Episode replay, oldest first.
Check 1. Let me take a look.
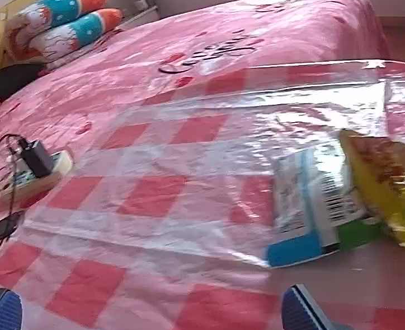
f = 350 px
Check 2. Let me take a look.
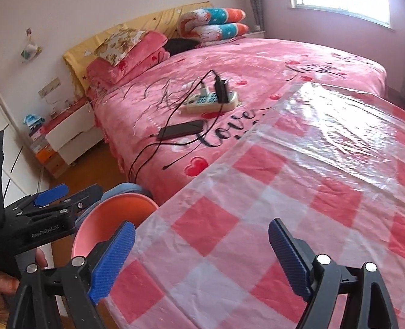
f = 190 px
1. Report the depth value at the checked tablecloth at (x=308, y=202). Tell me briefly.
Somewhere near 18.1 centimeters.
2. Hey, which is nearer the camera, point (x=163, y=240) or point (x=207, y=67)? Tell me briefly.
Point (x=163, y=240).
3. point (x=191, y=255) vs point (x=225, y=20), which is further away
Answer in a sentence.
It would be point (x=225, y=20).
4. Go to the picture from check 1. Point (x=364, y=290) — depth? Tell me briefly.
Roughly 17.0 centimeters from the viewpoint.
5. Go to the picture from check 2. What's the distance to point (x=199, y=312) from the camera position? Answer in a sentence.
Point (x=199, y=312) sits about 12.8 centimeters away.
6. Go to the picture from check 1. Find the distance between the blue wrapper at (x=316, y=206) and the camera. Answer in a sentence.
The camera is 19.0 centimeters from the blue wrapper at (x=316, y=206).
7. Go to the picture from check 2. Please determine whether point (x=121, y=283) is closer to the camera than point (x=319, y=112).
Yes.
